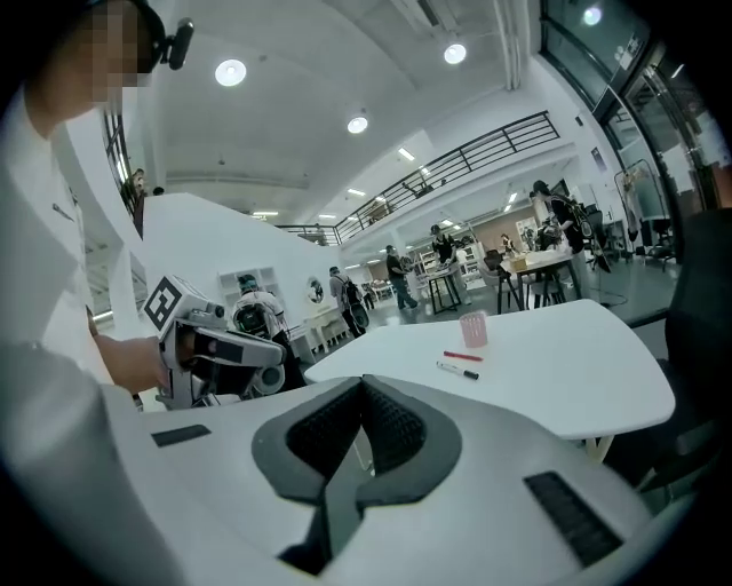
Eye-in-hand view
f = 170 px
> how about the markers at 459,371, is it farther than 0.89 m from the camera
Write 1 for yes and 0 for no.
0
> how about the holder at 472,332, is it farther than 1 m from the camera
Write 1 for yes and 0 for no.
0
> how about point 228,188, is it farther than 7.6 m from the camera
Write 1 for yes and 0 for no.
0
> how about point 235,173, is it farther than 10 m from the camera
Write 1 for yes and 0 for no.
0
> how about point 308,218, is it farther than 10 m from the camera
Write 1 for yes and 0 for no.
0
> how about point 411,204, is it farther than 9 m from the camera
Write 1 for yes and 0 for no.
0
